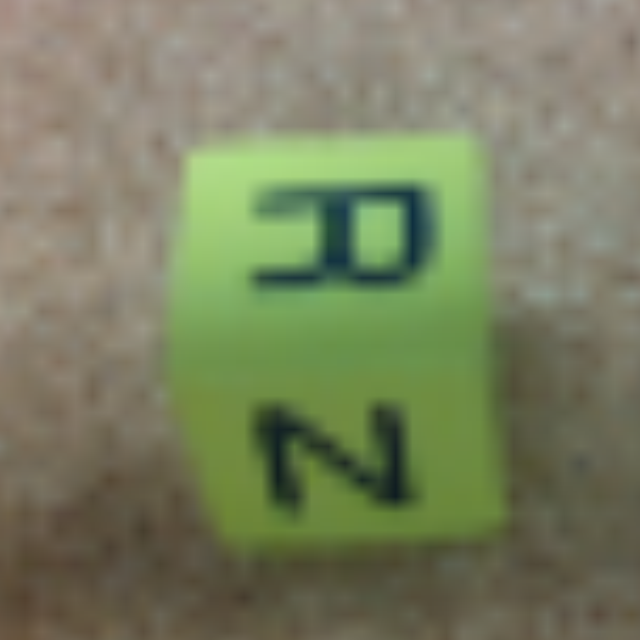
From the camera's viewpoint, the closer of point [126, 547] and the yellow block at [345, 345] is the yellow block at [345, 345].
When point [244, 446] and point [126, 8] are compared by distance to the camera, the closer is point [244, 446].
The camera is separated from point [126, 513] by 8.5 inches.
